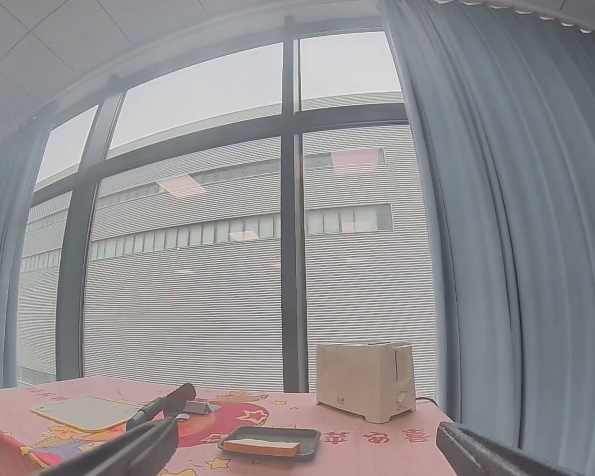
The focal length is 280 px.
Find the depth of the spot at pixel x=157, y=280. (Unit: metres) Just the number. 1.39
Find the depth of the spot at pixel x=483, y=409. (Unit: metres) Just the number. 0.67
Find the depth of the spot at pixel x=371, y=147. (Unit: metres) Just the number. 1.34
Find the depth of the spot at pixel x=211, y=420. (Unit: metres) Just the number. 0.49
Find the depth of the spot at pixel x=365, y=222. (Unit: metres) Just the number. 1.21
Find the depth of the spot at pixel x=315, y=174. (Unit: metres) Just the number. 1.36
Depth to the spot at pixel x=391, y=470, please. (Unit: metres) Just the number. 0.27
